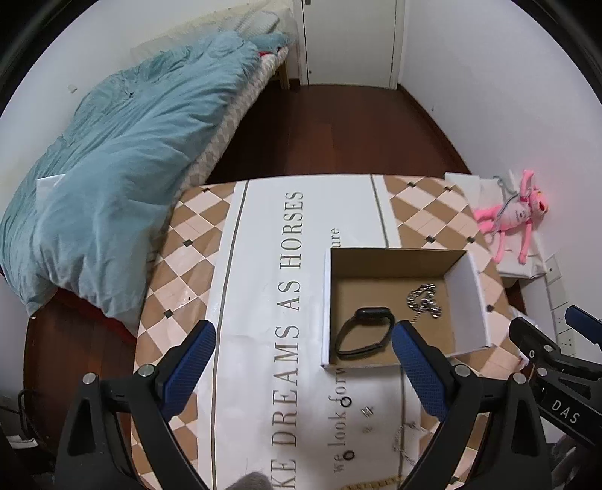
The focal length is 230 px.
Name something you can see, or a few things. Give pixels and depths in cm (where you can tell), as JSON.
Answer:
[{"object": "open cardboard box", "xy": [467, 298], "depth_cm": 22.1}, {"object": "black watch band", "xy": [363, 334]}, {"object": "white printed runner", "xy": [271, 263], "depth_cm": 31.1}, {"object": "thin silver chain", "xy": [397, 446]}, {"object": "heavy silver chain", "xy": [423, 299]}, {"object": "blue duvet", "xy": [124, 170], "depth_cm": 26.0}]

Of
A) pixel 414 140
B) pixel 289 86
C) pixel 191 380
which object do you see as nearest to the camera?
pixel 191 380

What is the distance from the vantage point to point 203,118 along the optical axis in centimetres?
43.2

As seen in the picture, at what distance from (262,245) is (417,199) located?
27.0cm

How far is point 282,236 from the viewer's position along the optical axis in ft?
1.09

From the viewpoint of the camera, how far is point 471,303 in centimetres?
21.1

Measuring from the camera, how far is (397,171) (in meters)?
1.04

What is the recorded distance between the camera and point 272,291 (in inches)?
11.46

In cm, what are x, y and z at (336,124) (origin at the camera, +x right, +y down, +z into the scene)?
(21.3, -82.8, 128.1)

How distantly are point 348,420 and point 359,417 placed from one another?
12 mm

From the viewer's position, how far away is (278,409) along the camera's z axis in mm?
217

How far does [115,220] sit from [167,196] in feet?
0.45

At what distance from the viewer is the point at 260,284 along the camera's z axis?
29.7 centimetres

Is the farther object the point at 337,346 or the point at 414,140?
the point at 414,140

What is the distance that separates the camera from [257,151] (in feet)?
3.82

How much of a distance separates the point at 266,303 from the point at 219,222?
160mm

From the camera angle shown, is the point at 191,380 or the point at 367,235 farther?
the point at 367,235

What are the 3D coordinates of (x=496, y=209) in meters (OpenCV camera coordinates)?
(0.701, -0.171, 0.604)
